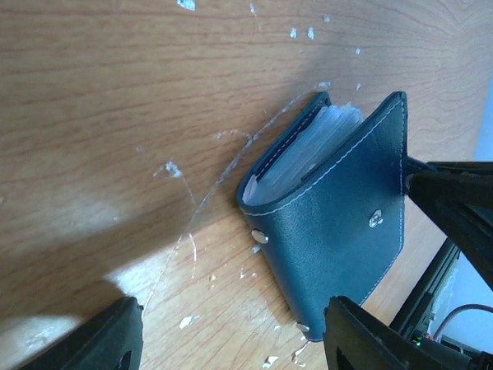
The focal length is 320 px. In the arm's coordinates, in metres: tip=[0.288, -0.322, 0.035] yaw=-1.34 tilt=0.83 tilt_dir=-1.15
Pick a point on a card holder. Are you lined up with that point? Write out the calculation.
Card holder: at (329, 236)
Going straight down, the gripper lands at: (182, 287)
Error right in the image ≈ 0.054 m
Error up in the image ≈ 0.009 m
Image right, in the arm's axes = (cos(yaw), sin(yaw)) = (cos(-1.34), sin(-1.34)) = (0.229, -0.973)
Image up, in the arm's axes = (-sin(yaw), cos(yaw)) = (0.973, 0.229)
Move = error right * image right + error up * image up = 0.054 * (0.229, -0.973) + 0.009 * (0.973, 0.229) = (0.021, -0.050) m
Goal = tip + move = (0.288, -0.322) + (0.021, -0.050) = (0.309, -0.372) m
Distance to move = sqrt(0.021^2 + (-0.050)^2) = 0.054 m
Lined up (within 0.02 m)? 0.054 >= 0.02, so no
